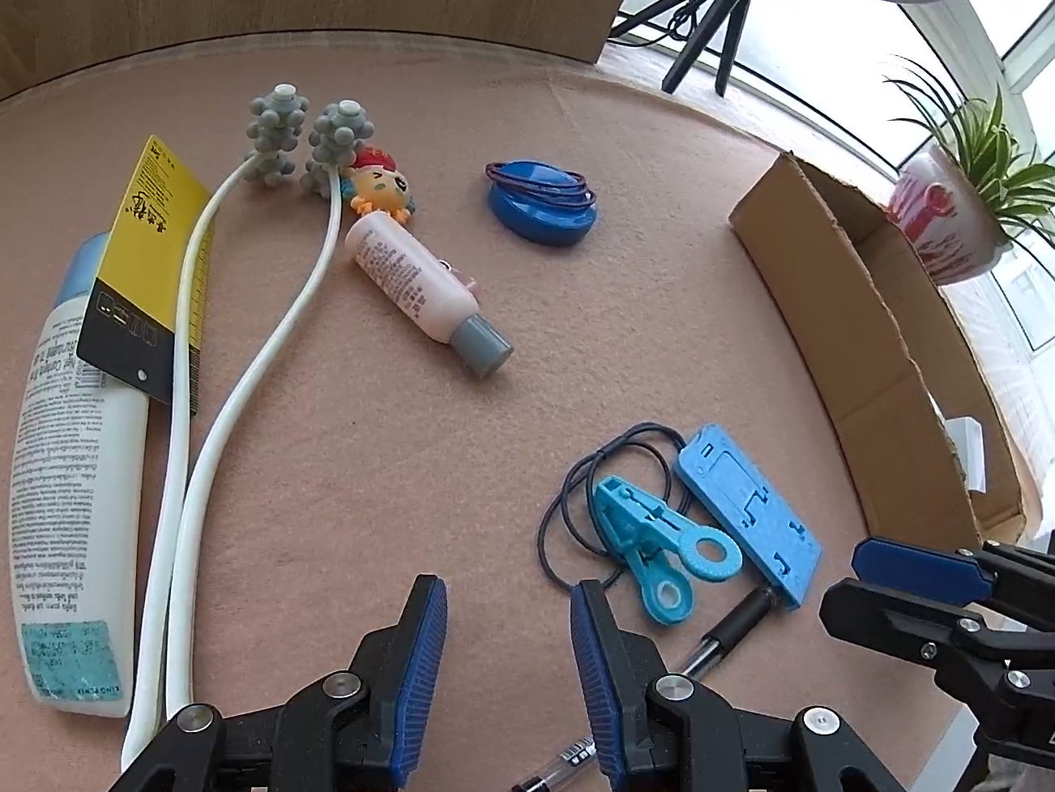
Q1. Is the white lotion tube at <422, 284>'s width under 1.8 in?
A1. yep

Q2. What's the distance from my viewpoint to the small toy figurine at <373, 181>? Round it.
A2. 6 in

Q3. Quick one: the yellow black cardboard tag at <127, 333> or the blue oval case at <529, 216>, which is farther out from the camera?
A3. the blue oval case

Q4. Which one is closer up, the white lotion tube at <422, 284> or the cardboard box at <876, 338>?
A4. the white lotion tube

